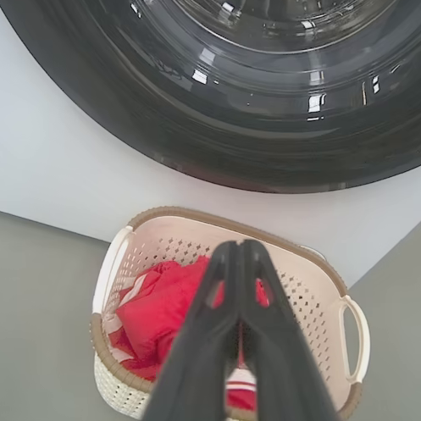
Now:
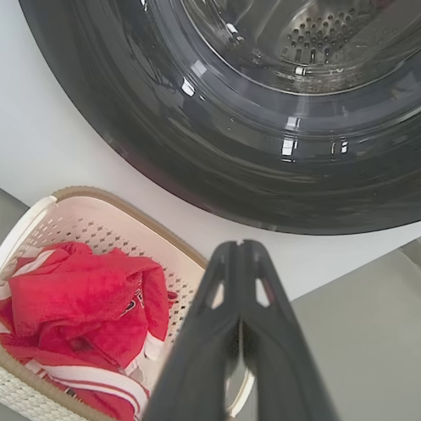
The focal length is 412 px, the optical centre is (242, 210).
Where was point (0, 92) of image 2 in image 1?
[55, 150]
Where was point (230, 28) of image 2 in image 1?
[227, 7]
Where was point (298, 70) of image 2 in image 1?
[307, 24]
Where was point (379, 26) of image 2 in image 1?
out of view
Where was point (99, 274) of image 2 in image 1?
[190, 282]
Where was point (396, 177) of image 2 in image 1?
out of view
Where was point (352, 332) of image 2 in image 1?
out of view
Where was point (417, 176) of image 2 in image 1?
out of view
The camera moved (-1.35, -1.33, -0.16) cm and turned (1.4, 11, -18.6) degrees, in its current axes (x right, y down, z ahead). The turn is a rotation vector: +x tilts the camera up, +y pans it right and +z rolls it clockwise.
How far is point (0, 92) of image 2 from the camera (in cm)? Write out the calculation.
Match in image 1: (55, 150)
Lens distortion: too large to triangulate
Depth by eye ≈ 44.7 cm
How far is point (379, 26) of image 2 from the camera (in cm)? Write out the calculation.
Match in image 1: out of view, so can't triangulate
Depth by eye ≈ 37.4 cm
